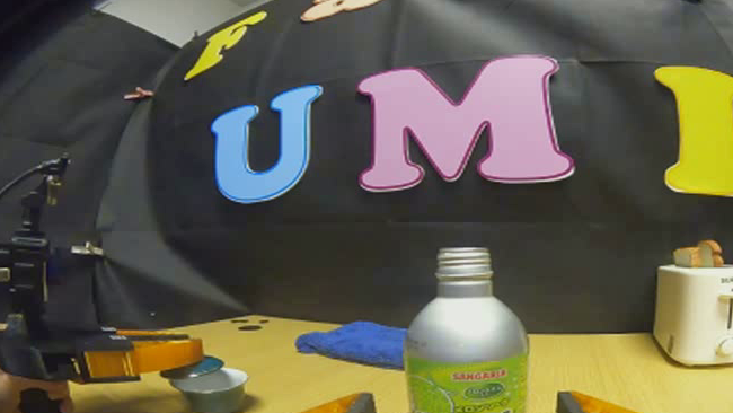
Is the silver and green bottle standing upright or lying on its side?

Standing upright

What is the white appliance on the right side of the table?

A toaster

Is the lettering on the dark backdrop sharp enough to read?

Yes, the large colourful letters are clear enough to read.

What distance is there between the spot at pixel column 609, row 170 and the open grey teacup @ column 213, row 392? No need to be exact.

635 millimeters.

